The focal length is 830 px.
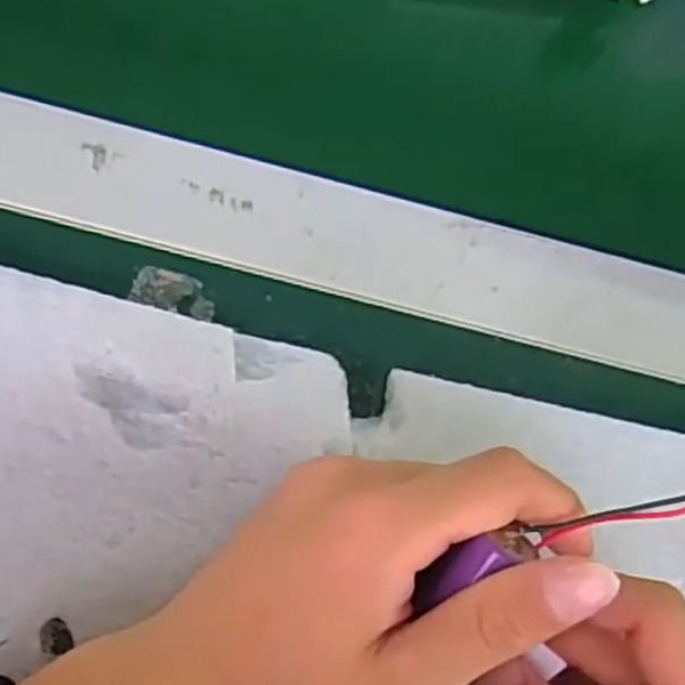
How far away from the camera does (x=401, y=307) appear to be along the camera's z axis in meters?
0.314

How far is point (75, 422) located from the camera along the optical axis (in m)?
0.268

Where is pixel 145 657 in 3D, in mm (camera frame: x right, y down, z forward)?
(-54, 86, 211)

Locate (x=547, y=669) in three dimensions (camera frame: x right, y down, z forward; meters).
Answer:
(0.057, 0.092, 0.228)

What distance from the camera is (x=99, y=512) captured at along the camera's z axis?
0.860ft

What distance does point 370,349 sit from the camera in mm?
306

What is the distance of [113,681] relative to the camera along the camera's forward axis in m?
0.205

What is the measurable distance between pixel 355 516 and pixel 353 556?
10 millimetres

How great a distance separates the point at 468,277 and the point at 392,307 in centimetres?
3.1

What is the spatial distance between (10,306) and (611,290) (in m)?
0.216

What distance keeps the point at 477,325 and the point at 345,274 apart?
0.170ft

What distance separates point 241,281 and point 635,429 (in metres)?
0.148

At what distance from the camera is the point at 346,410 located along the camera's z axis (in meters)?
0.285

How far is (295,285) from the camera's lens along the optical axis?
310mm

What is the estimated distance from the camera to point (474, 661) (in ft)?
0.627

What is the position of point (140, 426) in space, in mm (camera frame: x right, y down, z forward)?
(-68, 29, 273)

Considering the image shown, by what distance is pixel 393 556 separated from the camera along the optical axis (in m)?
0.198
